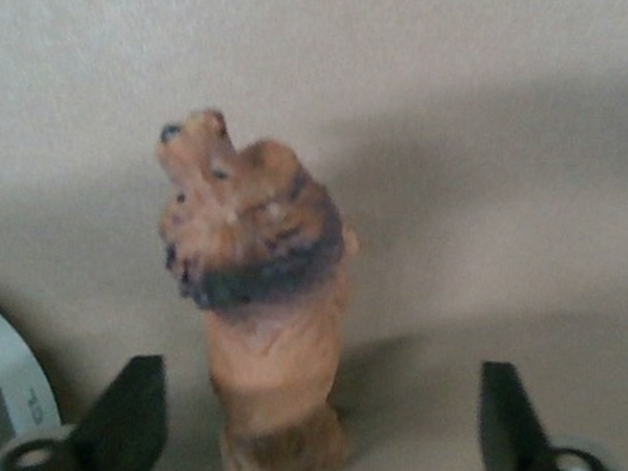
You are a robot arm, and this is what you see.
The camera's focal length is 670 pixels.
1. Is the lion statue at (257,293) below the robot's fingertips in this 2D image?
no
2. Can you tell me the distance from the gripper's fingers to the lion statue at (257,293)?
5.8 cm
